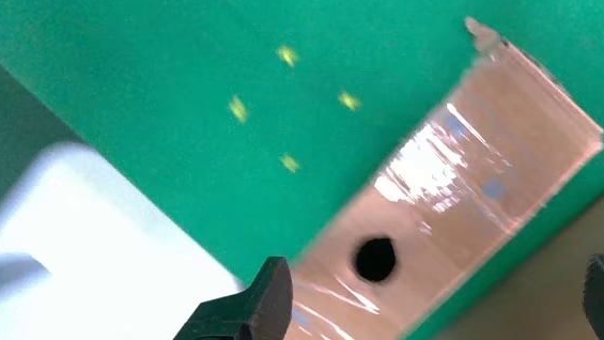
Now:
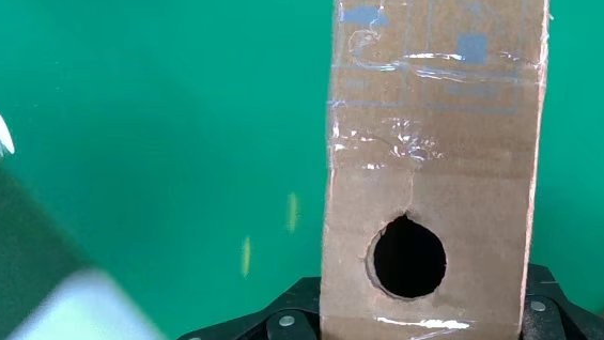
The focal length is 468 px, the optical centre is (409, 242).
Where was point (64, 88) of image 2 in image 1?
out of view
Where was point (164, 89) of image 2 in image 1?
out of view
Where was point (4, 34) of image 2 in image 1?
out of view
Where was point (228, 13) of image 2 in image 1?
out of view
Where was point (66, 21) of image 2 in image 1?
out of view
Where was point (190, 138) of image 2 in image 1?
out of view
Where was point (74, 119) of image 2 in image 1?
out of view
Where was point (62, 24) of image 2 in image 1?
out of view
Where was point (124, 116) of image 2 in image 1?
out of view
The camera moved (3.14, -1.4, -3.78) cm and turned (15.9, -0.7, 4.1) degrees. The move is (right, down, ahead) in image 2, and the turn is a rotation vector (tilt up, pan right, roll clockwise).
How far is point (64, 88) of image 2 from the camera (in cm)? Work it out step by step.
Same point in image 1: out of view, so can't triangulate
Depth ≈ 48.7 cm
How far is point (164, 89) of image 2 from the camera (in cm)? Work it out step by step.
Same point in image 1: out of view, so can't triangulate
Depth ≈ 47.2 cm
